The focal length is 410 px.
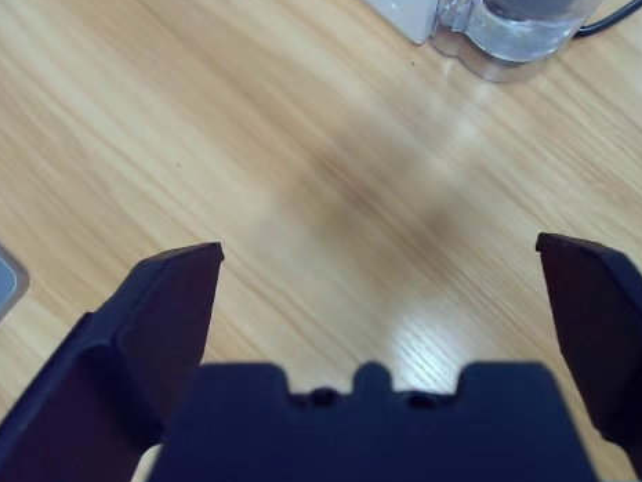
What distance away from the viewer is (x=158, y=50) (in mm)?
282

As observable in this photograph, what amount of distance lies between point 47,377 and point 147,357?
1.7 centimetres

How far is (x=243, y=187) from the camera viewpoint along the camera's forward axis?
10.45 inches

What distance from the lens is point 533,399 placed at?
1.91 inches

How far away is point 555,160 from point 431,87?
0.09m

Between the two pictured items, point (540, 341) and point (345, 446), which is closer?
point (345, 446)

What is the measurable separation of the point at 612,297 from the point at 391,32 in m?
0.23

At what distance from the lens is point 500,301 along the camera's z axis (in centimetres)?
23.6

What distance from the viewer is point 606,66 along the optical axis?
0.791 ft

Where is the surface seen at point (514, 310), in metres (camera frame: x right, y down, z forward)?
(0.116, 0.042, 0.234)

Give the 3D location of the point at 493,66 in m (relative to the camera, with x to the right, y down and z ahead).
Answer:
(0.101, -0.103, 0.238)

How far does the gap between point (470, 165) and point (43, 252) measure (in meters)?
0.27

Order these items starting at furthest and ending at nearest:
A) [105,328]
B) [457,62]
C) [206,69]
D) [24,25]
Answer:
1. [24,25]
2. [206,69]
3. [457,62]
4. [105,328]

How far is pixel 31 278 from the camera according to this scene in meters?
0.28

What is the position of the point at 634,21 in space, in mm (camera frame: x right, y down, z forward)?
(196, -139, 242)

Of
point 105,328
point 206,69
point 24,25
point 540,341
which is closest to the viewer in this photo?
point 105,328

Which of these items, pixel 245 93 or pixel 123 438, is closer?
pixel 123 438

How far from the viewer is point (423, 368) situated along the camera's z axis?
0.24 meters

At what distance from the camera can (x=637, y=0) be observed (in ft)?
0.78

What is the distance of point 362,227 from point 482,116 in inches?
3.98

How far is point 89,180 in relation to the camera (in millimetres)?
279

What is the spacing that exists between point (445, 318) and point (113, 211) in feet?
0.71

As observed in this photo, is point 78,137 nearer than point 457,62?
No
